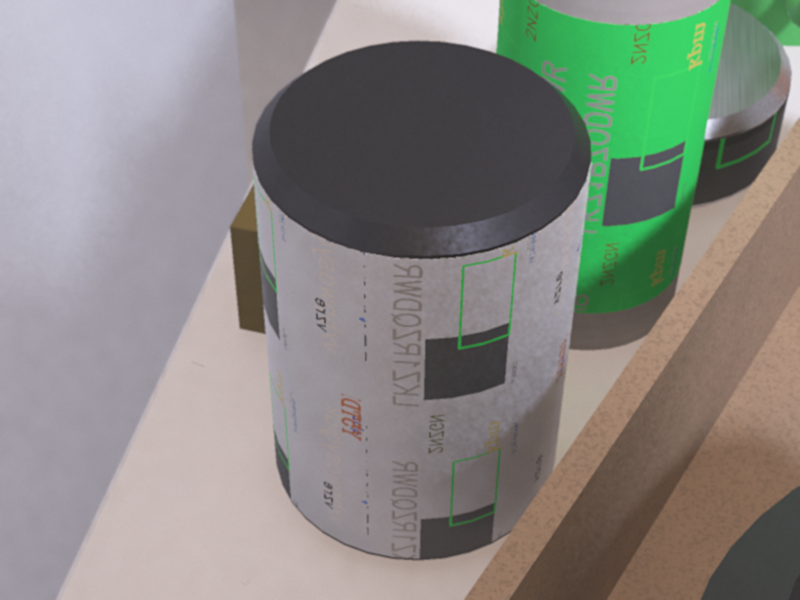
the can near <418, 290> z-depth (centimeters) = 30.6
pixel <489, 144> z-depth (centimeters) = 31.9
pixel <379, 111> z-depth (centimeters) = 32.7
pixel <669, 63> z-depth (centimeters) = 36.2
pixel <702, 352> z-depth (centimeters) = 35.1
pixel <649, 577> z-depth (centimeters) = 36.8
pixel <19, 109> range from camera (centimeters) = 78.0
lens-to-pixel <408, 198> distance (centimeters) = 30.6
